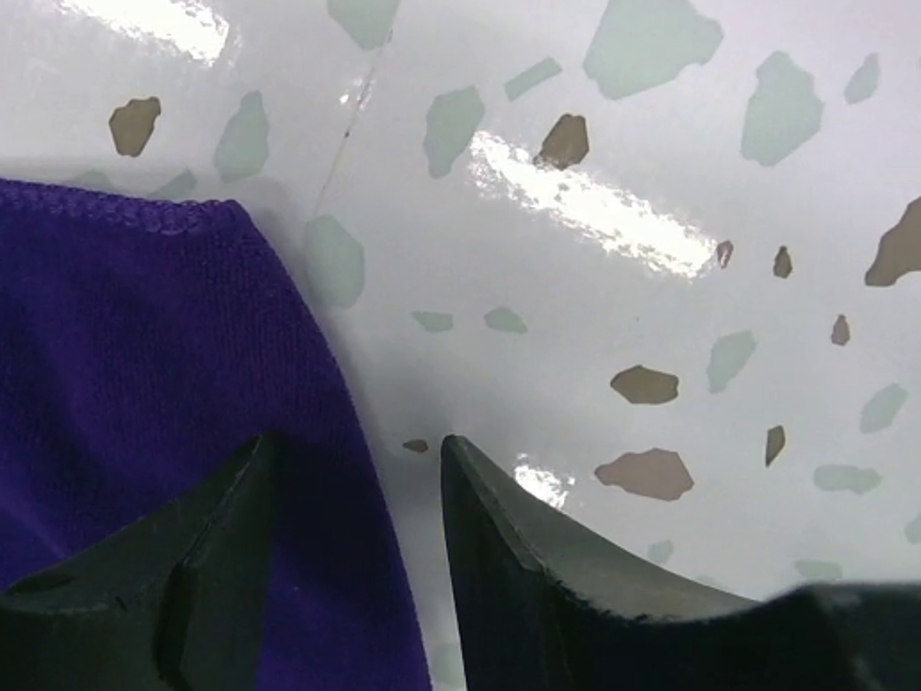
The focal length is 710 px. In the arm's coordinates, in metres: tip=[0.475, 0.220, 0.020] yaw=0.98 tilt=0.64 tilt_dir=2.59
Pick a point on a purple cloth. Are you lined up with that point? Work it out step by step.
Purple cloth: at (18, 365)
Going straight down, the gripper lands at: (357, 449)
Error right in the picture ≈ -0.071 m
Error up in the picture ≈ 0.018 m
Picture right, in the arm's axes = (cos(yaw), sin(yaw)) = (cos(0.98), sin(0.98)) = (0.557, 0.830)
Picture up, in the arm's axes = (-sin(yaw), cos(yaw)) = (-0.830, 0.557)
Move = error right × picture right + error up × picture up = -0.071 × (0.557, 0.830) + 0.018 × (-0.830, 0.557) = (-0.054, -0.049) m
New position = tip + move = (0.475, 0.220) + (-0.054, -0.049) = (0.421, 0.171) m
Length of the move = √((-0.054)² + (-0.049)²) = 0.073 m
Lined up (within 0.02 m)? 0.073 ≥ 0.02, so no
